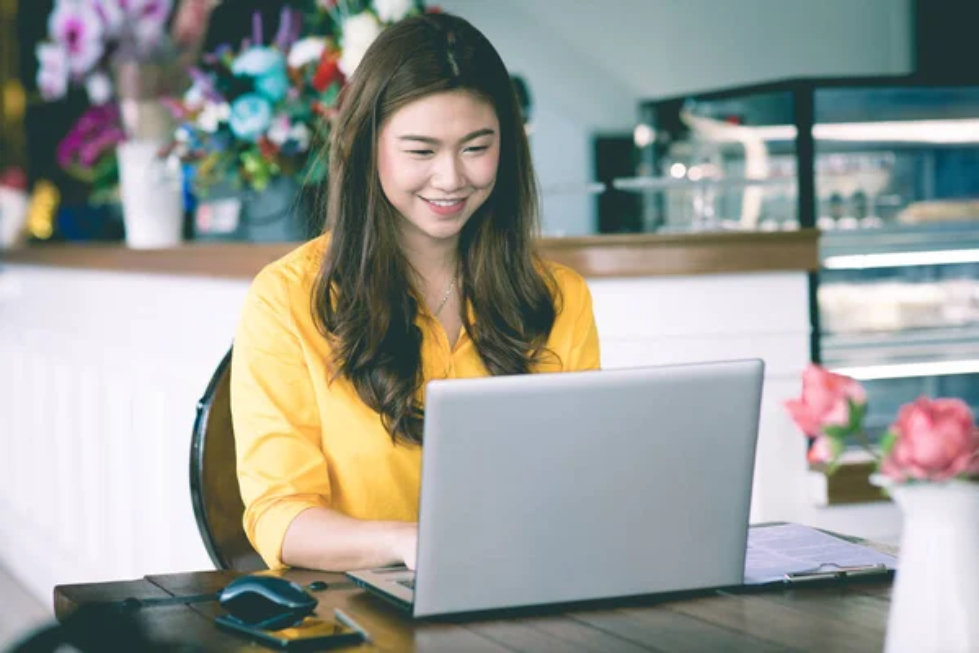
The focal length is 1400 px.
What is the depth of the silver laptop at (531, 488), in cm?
126.0
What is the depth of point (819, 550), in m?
1.529
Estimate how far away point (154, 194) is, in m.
3.717
